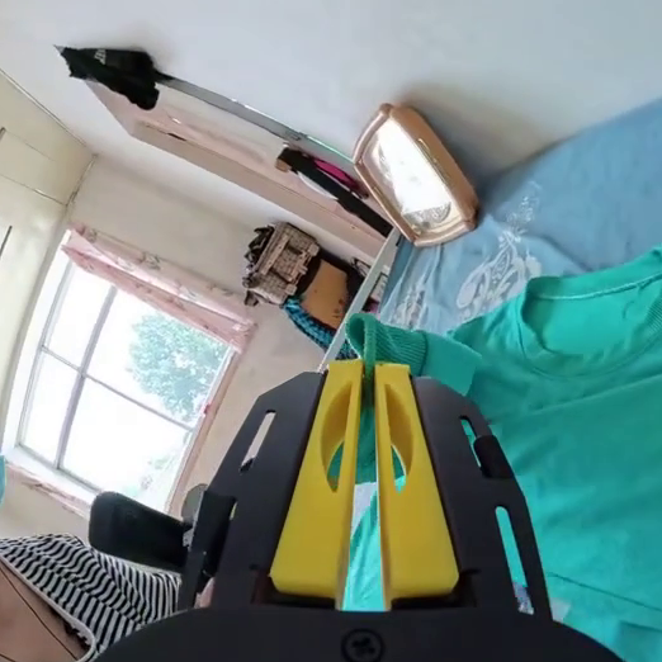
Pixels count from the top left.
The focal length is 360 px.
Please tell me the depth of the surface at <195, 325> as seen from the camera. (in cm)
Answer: 471.0 centimeters
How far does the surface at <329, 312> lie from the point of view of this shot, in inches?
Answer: 153.2 inches
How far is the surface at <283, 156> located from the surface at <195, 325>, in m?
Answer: 3.380 meters
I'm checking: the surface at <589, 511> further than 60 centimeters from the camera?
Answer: No
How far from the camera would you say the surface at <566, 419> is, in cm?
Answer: 45.8 centimeters
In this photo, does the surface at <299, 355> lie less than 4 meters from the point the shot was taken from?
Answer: No
